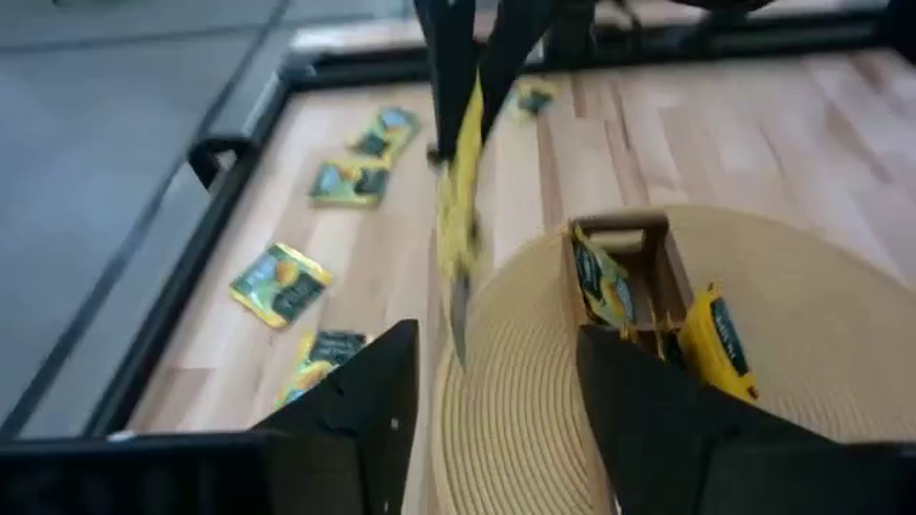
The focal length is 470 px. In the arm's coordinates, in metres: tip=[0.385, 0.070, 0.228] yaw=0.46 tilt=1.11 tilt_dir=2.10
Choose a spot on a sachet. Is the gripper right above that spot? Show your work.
Sachet: pixel (460, 200)
Where the gripper would land: below the picture
Offset right in the picture ≈ -0.009 m
Offset up in the picture ≈ 0.036 m
Picture right, in the arm's axes = (cos(yaw), sin(yaw)) = (cos(0.46), sin(0.46)) = (0.896, 0.444)
Picture up, in the arm's axes = (-sin(yaw), cos(yaw)) = (-0.444, 0.896)
Move = offset right * picture right + offset up * picture up = -0.009 * (0.896, 0.444) + 0.036 * (-0.444, 0.896) = (-0.024, 0.028) m
Goal = tip + move = (0.385, 0.070) + (-0.024, 0.028) = (0.361, 0.098) m
Length of the move = sqrt((-0.024)^2 + 0.028^2) = 0.037 m
Lined up (within 0.02 m)? 0.037 >= 0.02, so no
